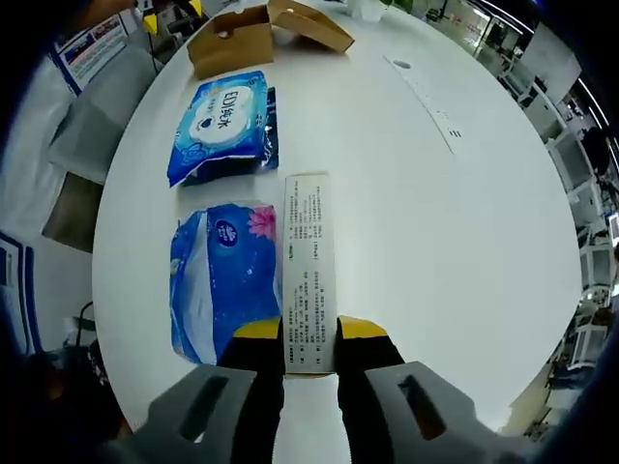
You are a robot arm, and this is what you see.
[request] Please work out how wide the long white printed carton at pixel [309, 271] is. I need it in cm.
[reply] 2.7 cm
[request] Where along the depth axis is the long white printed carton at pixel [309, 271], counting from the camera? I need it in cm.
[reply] 10.3 cm
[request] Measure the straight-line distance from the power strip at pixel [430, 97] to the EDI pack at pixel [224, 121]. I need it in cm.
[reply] 34.3 cm
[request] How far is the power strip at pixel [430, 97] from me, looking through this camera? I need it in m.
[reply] 0.265 m
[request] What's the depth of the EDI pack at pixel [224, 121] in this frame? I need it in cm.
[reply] 18.6 cm
